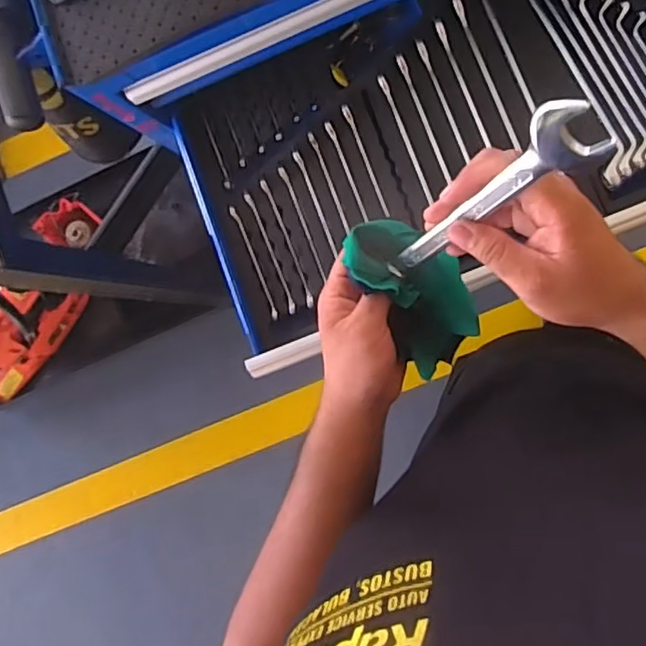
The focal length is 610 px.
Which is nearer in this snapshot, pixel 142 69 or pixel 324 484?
pixel 324 484

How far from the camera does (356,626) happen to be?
11.29 inches

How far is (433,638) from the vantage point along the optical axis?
25.7 centimetres

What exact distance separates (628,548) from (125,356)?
1.560 m

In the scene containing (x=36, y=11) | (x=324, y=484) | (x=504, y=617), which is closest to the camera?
(x=504, y=617)

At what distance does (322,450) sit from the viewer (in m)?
0.466

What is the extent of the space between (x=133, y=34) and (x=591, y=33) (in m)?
0.501

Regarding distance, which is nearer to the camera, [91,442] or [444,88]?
[444,88]

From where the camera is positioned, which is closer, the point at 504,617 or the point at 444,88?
the point at 504,617

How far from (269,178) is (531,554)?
0.577 metres

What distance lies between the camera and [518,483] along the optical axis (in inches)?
12.48

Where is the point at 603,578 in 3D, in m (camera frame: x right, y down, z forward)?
(0.114, 0.103, 0.242)

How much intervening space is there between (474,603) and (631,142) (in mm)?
568

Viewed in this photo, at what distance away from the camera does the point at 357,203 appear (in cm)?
71.8

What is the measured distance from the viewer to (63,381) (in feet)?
5.665

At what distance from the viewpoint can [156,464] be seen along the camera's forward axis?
1683 mm

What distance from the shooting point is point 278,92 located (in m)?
0.746

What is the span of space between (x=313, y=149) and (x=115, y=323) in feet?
3.393

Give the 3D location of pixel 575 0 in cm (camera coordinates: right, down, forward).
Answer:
(29.6, -37.9, 65.3)

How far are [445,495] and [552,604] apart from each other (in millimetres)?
94

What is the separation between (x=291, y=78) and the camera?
2.448 ft

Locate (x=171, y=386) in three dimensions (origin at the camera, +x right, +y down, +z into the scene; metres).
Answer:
(-0.383, 0.158, 1.672)

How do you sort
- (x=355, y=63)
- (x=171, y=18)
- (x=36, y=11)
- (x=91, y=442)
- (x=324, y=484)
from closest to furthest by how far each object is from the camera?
(x=324, y=484)
(x=171, y=18)
(x=36, y=11)
(x=355, y=63)
(x=91, y=442)
